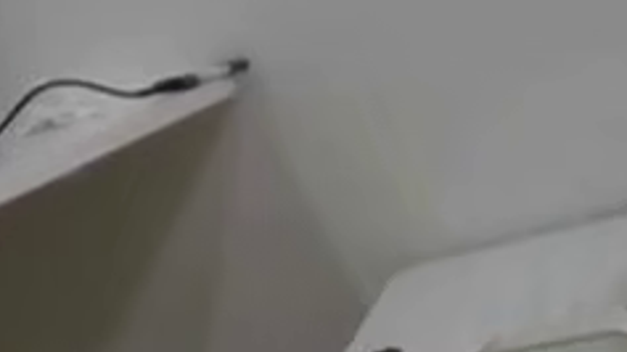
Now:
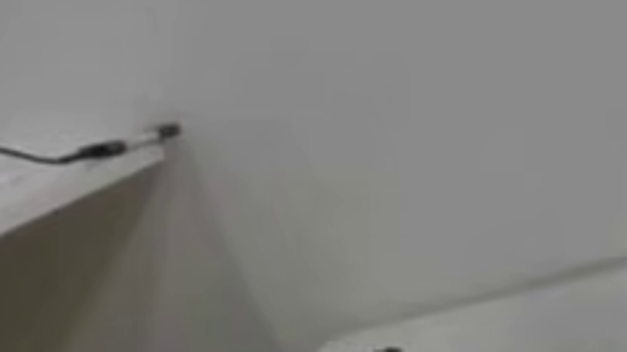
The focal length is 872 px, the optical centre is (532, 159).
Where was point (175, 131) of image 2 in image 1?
[245, 65]
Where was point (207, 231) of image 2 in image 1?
[278, 163]
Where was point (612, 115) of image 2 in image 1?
out of view
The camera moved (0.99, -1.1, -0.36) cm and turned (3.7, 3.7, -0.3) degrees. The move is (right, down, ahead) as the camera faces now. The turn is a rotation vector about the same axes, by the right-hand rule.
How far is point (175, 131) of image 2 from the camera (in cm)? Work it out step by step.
In image 1: (245, 65)
Lens distortion: small
Corrected for the turn = (245, 65) rotated by (-3.7, -3.7, 0.3) degrees = (183, 118)
Parallax in y = 118 - 131 = -13 px
Pixels from centre = 118 - 159 = -41 px
Depth = (focal length * move down - pixels from centre * move ahead) / parallax = (872 * (-1.1) - (-41) * (-0.36)) / (-13) = (-959.2 - 14.76) / (-13) = -973.96 / (-13) = 74.9 cm
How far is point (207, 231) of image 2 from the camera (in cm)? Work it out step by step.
In image 1: (278, 163)
Lens distortion: small
Corrected for the turn = (278, 163) rotated by (-3.7, -3.7, 0.3) degrees = (215, 219)
Parallax in y = 219 - 231 = -12 px
Pixels from centre = 219 - 159 = 60 px
Depth = (focal length * move down - pixels from centre * move ahead) / parallax = (872 * (-1.1) - 60 * (-0.36)) / (-12) = (-959.2 - (-21.6)) / (-12) = -937.6 / (-12) = 78.1 cm
